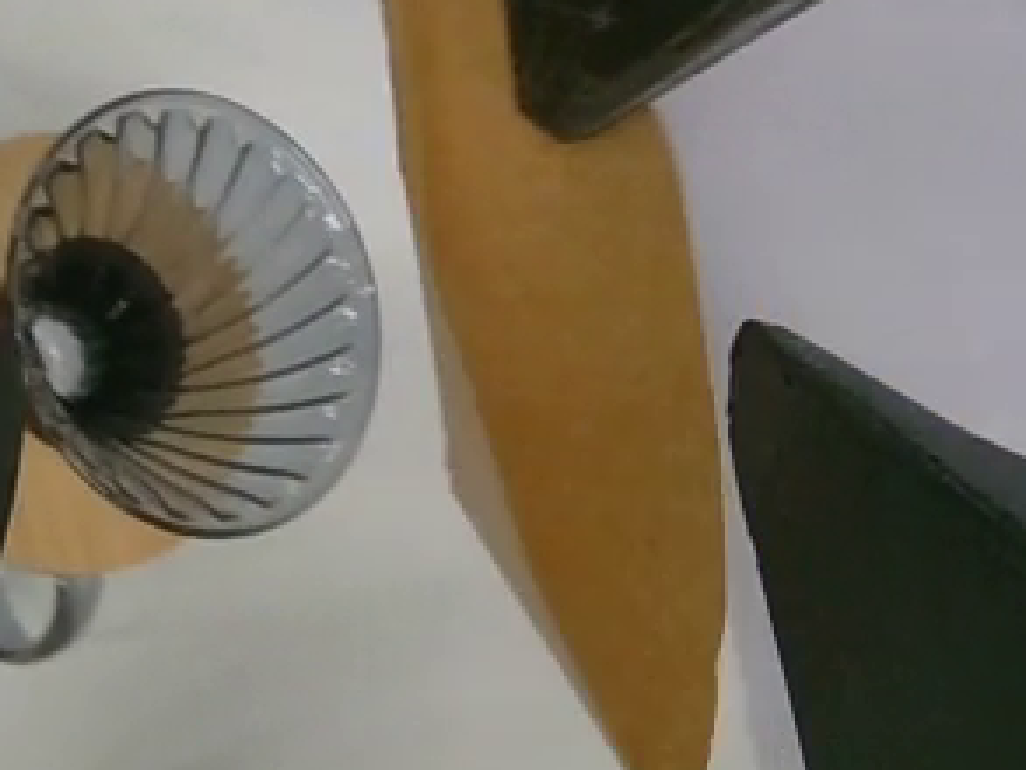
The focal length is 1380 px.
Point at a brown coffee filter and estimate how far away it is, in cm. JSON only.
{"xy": [555, 246], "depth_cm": 18.1}
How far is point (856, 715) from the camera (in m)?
0.108
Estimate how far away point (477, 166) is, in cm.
18.4
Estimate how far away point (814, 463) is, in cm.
11.7
